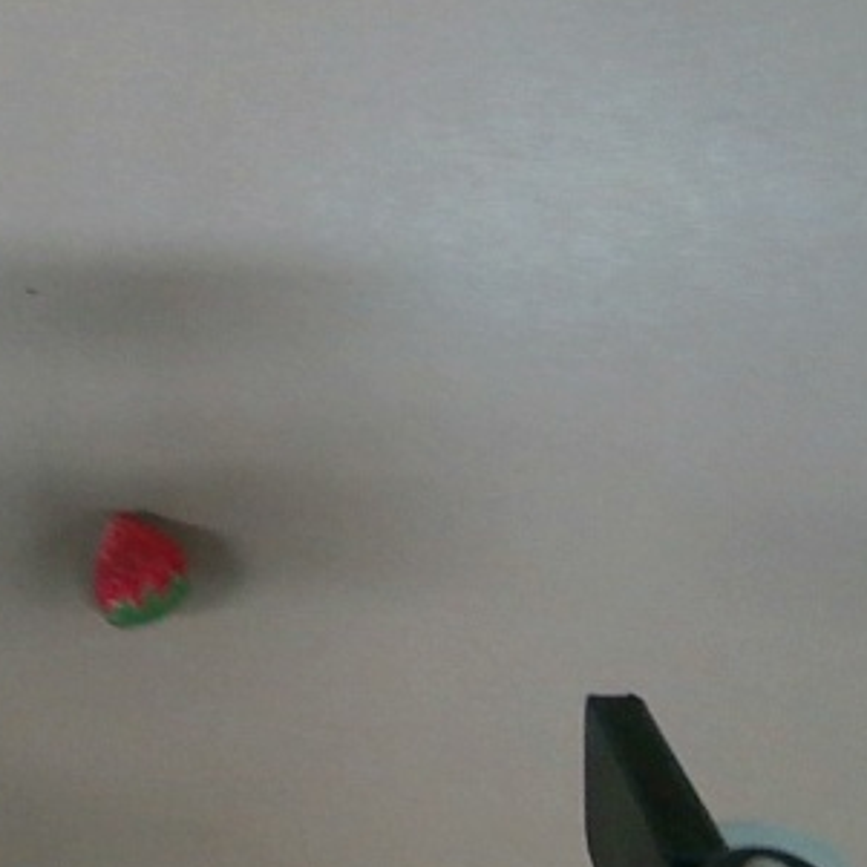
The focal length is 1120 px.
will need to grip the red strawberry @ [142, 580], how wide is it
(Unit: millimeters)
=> Something like 30 millimeters.
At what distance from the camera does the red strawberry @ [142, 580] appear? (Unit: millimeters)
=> I'd say 373 millimeters.
